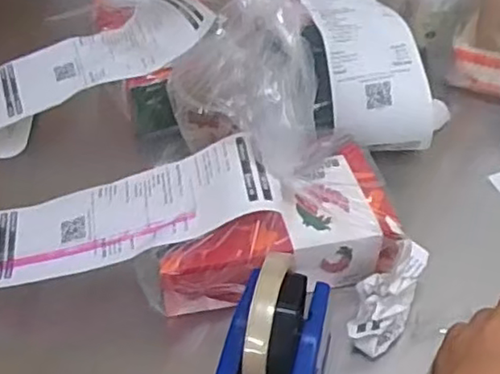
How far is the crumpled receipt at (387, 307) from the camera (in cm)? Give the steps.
Opposite edges: (411, 240), (370, 359)
Physical size ≈ 8.7 cm
Size in the image = sqrt((411 - 370)^2 + (359 - 240)^2) = 126 px
Focal length ≈ 630 px
Depth = focal length * physical size / size in the image = 630 * 8.7 / 126 = 43.5 cm
